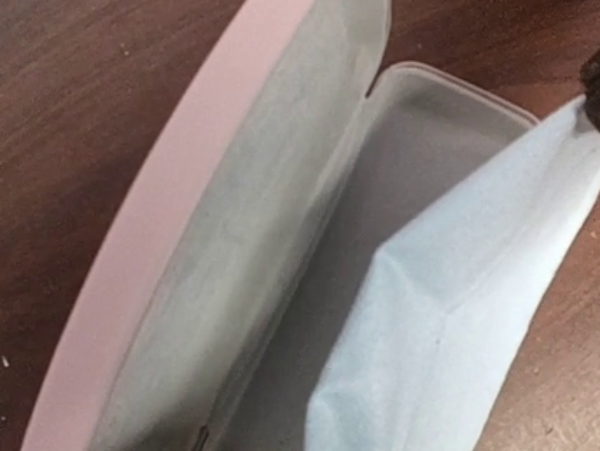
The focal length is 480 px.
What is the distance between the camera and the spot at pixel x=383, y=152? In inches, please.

6.6

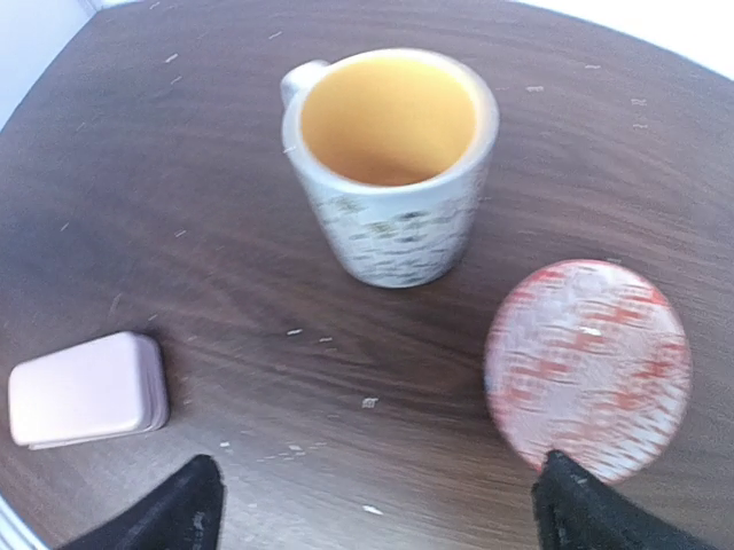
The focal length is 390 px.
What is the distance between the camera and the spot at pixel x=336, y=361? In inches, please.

9.5

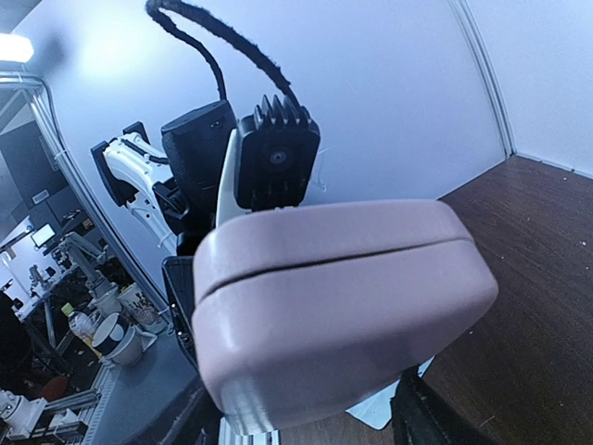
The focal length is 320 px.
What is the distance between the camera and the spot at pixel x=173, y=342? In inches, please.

26.8

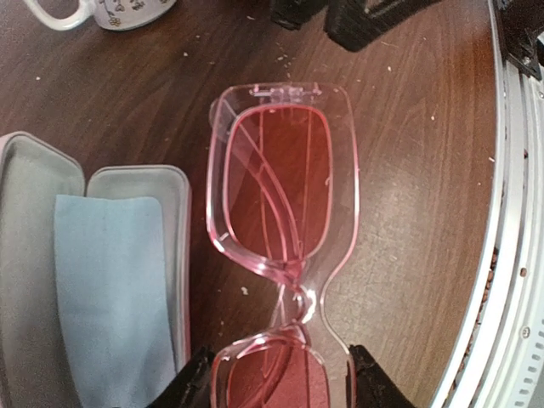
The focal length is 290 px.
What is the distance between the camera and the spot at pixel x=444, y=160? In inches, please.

7.7

